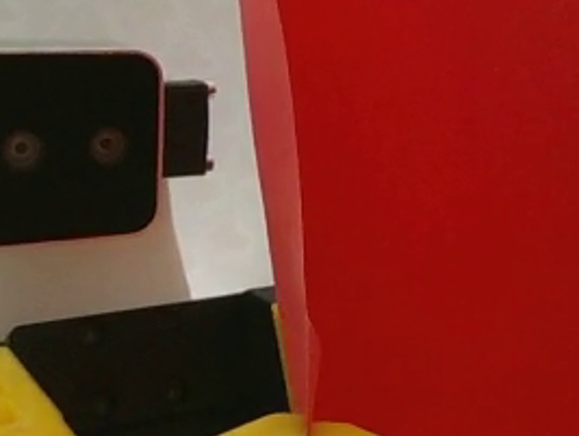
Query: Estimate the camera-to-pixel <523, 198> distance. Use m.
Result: approx. 0.126 metres
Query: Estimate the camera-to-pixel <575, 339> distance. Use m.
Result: approx. 0.132 metres
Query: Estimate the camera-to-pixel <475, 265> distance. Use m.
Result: approx. 0.128 metres
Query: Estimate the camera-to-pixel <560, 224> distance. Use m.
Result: approx. 0.128 metres
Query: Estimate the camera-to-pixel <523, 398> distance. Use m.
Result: approx. 0.134 metres
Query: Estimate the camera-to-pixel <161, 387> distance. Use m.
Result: approx. 0.185 metres
